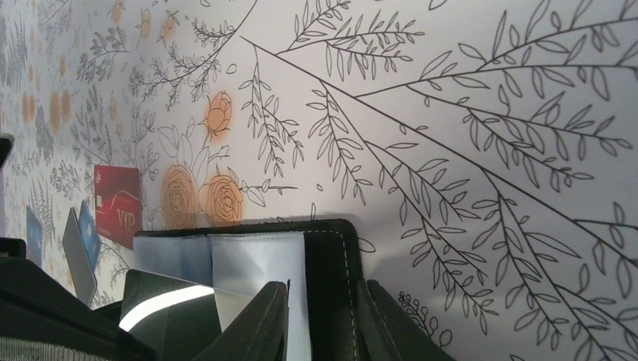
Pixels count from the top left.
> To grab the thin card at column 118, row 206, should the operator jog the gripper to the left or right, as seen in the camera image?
Left
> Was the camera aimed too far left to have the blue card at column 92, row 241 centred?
No
